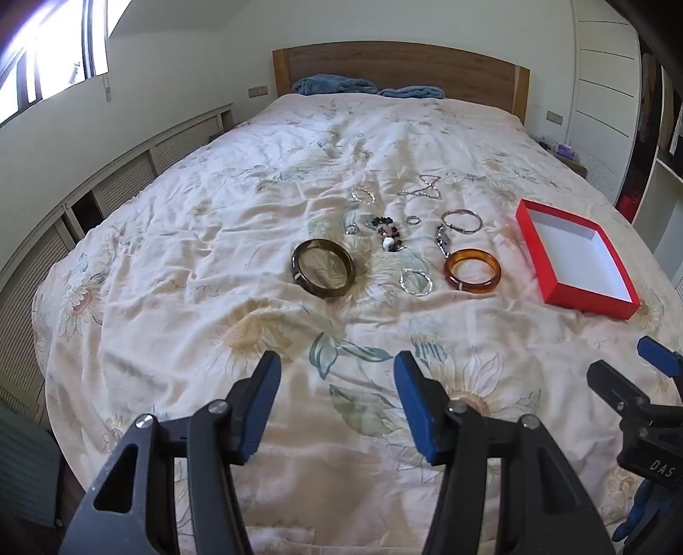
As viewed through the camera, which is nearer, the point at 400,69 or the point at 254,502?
the point at 254,502

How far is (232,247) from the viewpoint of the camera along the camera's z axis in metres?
0.34

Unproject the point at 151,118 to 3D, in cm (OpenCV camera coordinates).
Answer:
(-108.2, -98.2, 98.6)

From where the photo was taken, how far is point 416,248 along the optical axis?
34.2 cm

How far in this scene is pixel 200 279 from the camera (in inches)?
11.91

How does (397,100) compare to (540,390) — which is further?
(397,100)

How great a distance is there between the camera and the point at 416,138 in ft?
2.28

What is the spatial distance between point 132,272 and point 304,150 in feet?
1.60

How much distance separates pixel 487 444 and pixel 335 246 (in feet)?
0.93

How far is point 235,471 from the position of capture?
0.12 meters

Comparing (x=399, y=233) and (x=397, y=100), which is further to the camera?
(x=397, y=100)

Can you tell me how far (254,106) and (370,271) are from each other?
2.14m

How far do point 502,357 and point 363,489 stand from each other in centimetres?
16.3

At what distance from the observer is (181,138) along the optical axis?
1.29m

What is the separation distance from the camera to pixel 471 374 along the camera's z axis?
0.20 metres

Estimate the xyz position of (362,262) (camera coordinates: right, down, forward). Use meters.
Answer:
(0.029, -0.031, 0.324)

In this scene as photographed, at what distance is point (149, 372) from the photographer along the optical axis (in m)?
0.20

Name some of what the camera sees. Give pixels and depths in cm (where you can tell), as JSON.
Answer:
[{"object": "thin silver bangle", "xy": [462, 220]}, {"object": "twisted silver ring bracelet", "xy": [415, 281]}, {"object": "empty red box", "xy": [606, 290]}, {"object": "silver chain", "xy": [420, 188]}, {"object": "bead bracelet", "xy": [387, 232]}, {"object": "watch", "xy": [442, 240], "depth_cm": 35.4}]
